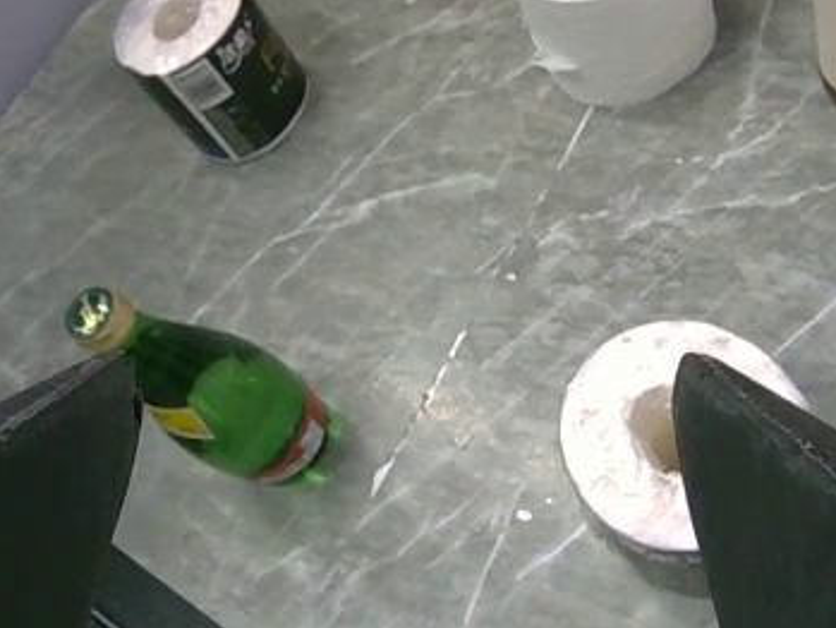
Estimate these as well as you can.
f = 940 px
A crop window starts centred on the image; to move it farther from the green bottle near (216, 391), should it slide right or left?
right
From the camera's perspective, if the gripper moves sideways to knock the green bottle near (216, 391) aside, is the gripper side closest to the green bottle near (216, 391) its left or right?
left
